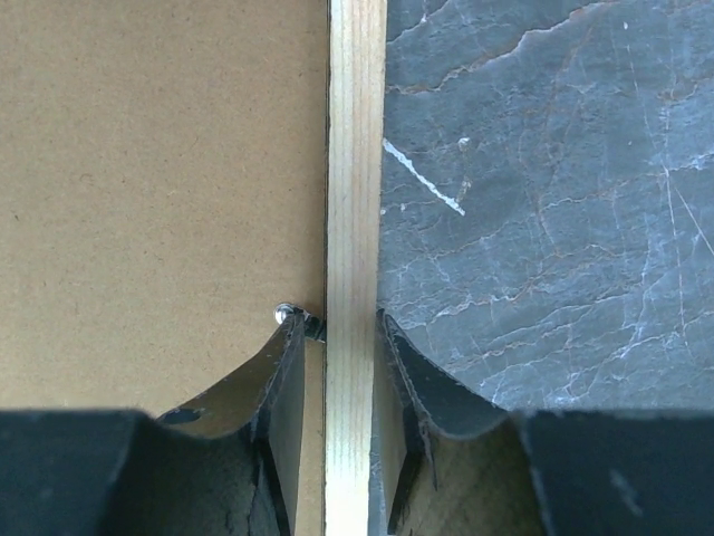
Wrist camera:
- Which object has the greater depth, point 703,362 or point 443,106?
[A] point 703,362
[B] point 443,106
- A
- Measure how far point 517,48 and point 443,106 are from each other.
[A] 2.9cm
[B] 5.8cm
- A
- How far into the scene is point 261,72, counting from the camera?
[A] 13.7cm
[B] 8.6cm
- A
